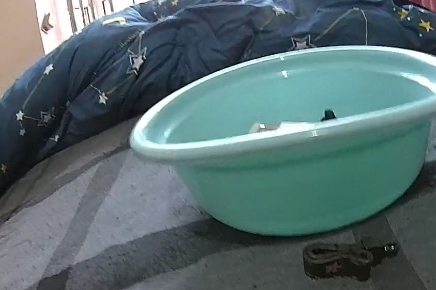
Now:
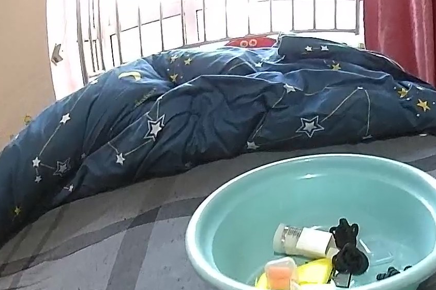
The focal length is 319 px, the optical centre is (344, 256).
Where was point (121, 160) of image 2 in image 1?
[104, 100]
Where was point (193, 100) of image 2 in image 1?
[178, 32]
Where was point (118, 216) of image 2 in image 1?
[97, 152]
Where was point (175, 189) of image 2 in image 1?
hidden
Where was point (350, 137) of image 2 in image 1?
hidden
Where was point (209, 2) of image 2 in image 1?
out of view
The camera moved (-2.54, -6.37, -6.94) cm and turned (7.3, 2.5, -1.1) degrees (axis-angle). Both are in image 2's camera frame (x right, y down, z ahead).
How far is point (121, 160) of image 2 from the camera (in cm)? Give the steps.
In image 1: (104, 100)
Lens distortion: too large to triangulate
Depth ~ 53.1 cm
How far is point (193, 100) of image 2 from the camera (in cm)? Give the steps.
In image 1: (178, 32)
Lens distortion: too large to triangulate
Depth ~ 56.3 cm
